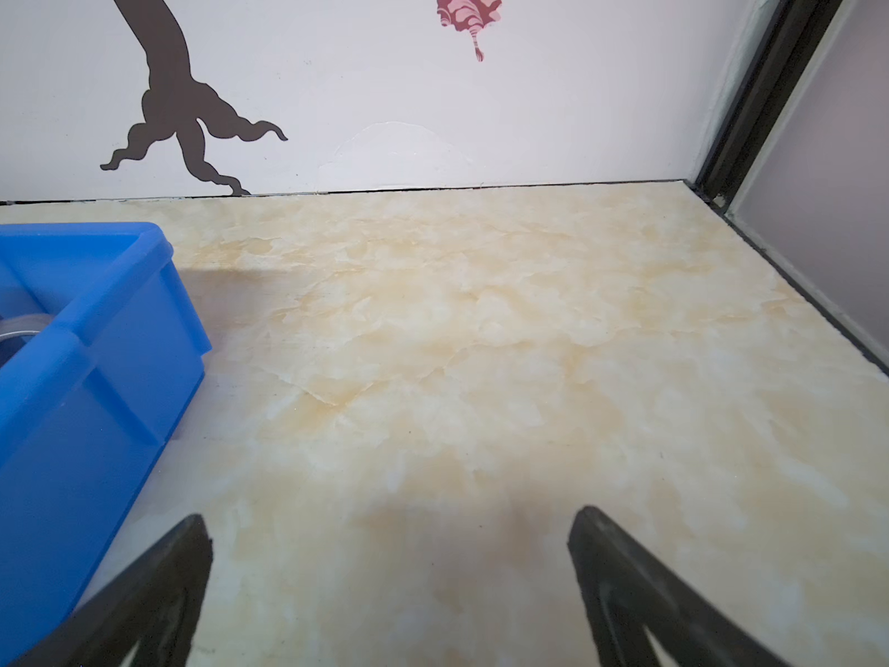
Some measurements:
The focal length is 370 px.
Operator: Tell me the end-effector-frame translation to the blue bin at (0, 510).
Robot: Left 13.0 centimetres, then down 2.3 centimetres, then forward 2.4 centimetres
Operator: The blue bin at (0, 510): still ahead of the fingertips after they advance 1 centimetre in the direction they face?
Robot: Yes
